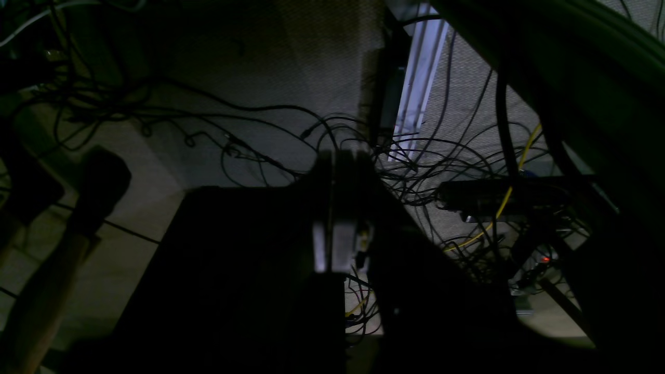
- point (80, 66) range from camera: 63.6 cm
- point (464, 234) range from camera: 97.7 cm
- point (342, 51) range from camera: 59.5 cm
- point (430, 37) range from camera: 56.3 cm
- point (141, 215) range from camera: 95.7 cm
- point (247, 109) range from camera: 69.2 cm
